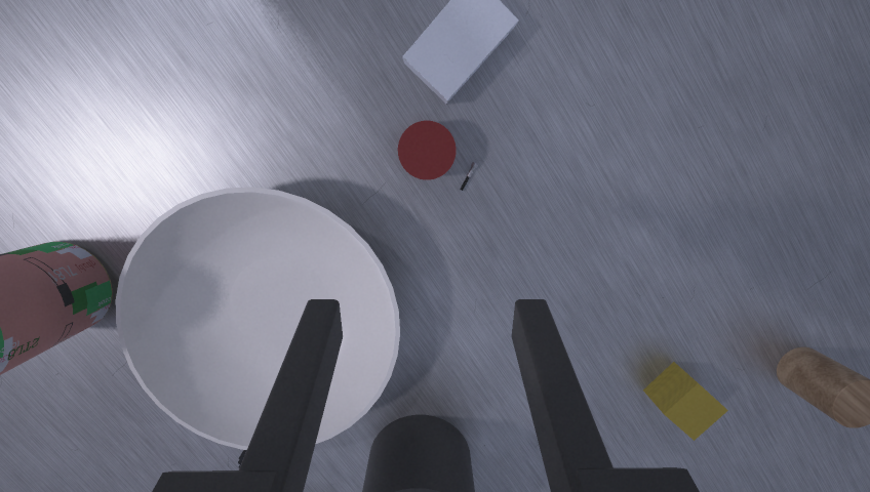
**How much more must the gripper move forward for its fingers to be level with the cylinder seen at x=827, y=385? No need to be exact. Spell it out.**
One hundred eighteen millimetres

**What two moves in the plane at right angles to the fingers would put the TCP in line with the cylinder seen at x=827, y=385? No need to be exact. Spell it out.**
Two hundred sixty-eight millimetres to the right; one hundred forty-eight millimetres down

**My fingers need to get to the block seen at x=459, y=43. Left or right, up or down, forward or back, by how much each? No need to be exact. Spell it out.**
Nineteen millimetres to the right; fifty-nine millimetres up; one hundred ninety-three millimetres forward

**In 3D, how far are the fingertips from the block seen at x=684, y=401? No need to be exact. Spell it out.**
Two hundred seventy-three millimetres

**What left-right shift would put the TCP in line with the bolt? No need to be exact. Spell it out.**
Twenty-eight millimetres to the right

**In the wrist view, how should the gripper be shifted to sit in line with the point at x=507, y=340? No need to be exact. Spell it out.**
Fifty-nine millimetres to the right; one hundred forty-four millimetres down

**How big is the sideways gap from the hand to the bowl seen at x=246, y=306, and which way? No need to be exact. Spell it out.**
One hundred thirty-two millimetres to the left

